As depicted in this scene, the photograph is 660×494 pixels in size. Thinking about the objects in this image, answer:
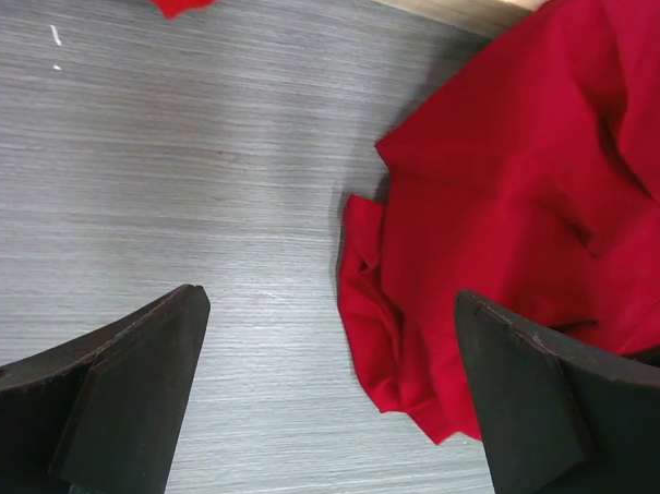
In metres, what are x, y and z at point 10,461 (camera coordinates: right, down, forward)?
(-0.046, 0.031, 0.062)

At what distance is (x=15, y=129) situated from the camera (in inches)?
9.83

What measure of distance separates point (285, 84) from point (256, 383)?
20.8 centimetres

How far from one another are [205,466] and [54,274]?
16.9 cm

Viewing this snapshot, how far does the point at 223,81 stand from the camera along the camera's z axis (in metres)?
0.271

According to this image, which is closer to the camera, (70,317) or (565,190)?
(565,190)

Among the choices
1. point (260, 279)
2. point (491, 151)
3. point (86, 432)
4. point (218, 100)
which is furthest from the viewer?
point (260, 279)

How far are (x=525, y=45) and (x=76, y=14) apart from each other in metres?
0.257

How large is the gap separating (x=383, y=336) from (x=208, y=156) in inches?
6.89

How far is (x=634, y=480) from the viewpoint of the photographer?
2.52 inches

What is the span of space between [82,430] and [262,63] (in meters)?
0.248

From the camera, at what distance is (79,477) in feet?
0.253

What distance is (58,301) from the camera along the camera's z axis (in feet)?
0.886

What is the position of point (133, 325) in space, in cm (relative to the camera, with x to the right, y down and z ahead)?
(-4.8, 1.9, 10.4)

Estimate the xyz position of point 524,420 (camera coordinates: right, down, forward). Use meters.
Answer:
(0.044, 0.039, 0.095)

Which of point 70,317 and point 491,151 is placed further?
point 70,317

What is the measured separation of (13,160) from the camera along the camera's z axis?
252 millimetres

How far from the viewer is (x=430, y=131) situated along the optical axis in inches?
10.62

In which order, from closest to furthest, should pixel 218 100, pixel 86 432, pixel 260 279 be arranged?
1. pixel 86 432
2. pixel 218 100
3. pixel 260 279

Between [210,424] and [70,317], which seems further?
[210,424]

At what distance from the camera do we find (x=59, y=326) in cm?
27.2

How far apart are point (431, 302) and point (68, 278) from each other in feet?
0.746

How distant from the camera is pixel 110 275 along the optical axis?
0.274m
